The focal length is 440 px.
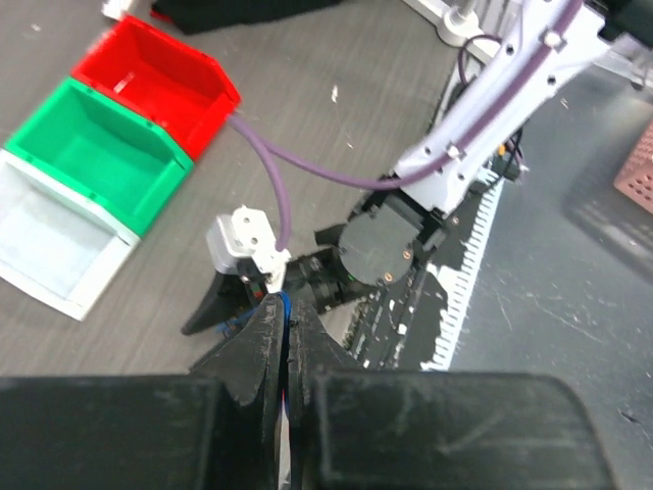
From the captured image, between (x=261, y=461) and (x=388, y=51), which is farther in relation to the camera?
(x=388, y=51)

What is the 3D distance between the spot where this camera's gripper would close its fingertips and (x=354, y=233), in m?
0.195

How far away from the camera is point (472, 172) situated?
1.200 ft

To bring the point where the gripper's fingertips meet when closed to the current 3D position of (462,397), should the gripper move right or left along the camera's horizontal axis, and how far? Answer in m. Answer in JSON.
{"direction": "right", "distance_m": 0.025}

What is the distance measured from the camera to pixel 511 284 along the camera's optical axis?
63.5 centimetres

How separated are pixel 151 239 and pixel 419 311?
368 millimetres

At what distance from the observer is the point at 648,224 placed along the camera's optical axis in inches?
27.85

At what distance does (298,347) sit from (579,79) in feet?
2.803

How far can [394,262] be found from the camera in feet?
1.110

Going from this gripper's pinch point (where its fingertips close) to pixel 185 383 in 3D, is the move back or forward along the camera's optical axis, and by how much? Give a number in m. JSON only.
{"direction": "back", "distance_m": 0.115}

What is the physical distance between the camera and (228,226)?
1.069 ft

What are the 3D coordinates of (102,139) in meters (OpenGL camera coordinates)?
(-0.311, 0.147, -0.587)

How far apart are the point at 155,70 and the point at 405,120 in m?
0.383

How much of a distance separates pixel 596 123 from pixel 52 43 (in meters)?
0.859

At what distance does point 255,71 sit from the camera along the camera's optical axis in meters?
0.667

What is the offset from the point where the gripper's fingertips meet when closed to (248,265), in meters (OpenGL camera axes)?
(-0.043, 0.003, -0.175)

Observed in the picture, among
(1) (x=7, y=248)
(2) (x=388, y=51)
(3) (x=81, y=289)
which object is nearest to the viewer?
(3) (x=81, y=289)

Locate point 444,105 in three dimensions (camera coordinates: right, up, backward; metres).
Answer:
(0.182, 0.217, -0.705)

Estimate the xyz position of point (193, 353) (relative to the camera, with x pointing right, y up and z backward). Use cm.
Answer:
(-16.4, -13.4, -53.1)

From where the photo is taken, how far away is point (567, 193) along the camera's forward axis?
699 millimetres

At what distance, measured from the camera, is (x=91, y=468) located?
0.096ft

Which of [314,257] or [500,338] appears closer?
[314,257]

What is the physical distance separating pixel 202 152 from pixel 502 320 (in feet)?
1.552

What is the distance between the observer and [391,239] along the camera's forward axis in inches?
13.51

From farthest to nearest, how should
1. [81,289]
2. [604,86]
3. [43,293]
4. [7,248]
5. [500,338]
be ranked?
[604,86] → [500,338] → [7,248] → [81,289] → [43,293]

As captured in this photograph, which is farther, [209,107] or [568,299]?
[568,299]

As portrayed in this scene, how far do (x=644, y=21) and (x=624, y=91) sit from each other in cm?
62.0
